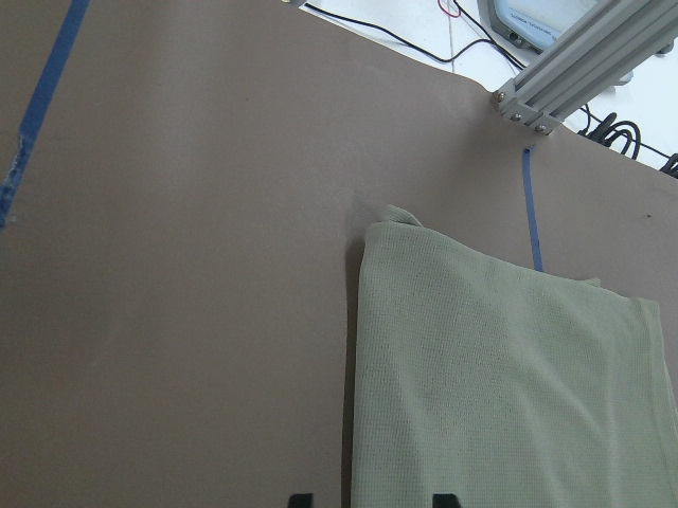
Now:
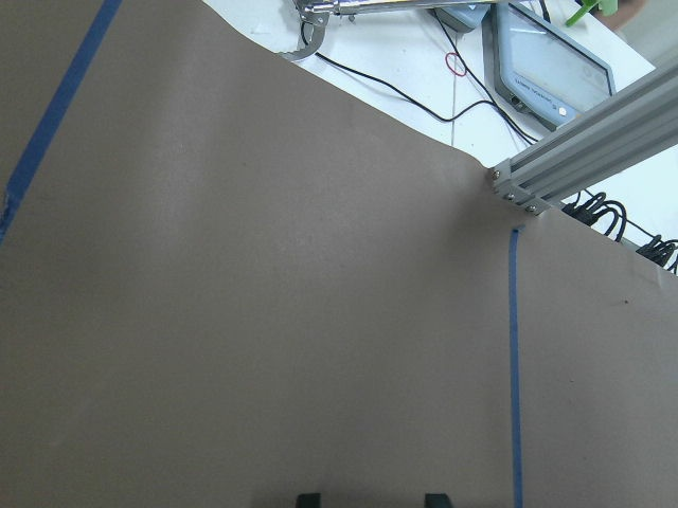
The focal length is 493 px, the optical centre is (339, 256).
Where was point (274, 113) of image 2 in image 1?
[271, 49]
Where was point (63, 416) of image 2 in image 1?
[98, 338]
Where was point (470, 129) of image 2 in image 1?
[471, 68]
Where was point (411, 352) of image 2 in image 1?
[434, 270]
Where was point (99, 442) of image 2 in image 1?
[136, 362]
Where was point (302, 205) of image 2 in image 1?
[309, 135]
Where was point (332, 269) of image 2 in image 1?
[345, 194]
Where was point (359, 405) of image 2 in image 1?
[387, 321]
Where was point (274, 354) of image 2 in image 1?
[298, 275]
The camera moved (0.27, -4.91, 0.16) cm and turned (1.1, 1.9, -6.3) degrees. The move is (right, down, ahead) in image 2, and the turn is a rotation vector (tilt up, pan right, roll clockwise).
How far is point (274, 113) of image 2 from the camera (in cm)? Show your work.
Match in image 1: (271, 49)
Lens distortion: small
With the camera's turn undone = (271, 49) rotated by (-1.1, -1.9, 6.3) degrees = (277, 52)
Disparity in y = 52 - 113 = -61 px
Pixels from centre = 52 - 256 = -204 px
Depth = (focal length * move down - pixels from centre * move ahead) / disparity = (493 * (-4.91) - (-204) * 0.16) / (-61) = (-2420.63 - (-32.64)) / (-61) = -2387.99 / (-61) = 39.1 cm
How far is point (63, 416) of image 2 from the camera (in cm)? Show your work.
Match in image 1: (98, 338)
Lens distortion: small
With the camera's turn undone = (98, 338) rotated by (-1.1, -1.9, 6.3) degrees = (68, 321)
Disparity in y = 321 - 416 = -95 px
Pixels from centre = 321 - 256 = 65 px
Depth = (focal length * move down - pixels from centre * move ahead) / disparity = (493 * (-4.91) - 65 * 0.16) / (-95) = (-2420.63 - 10.4) / (-95) = -2431.03 / (-95) = 25.6 cm
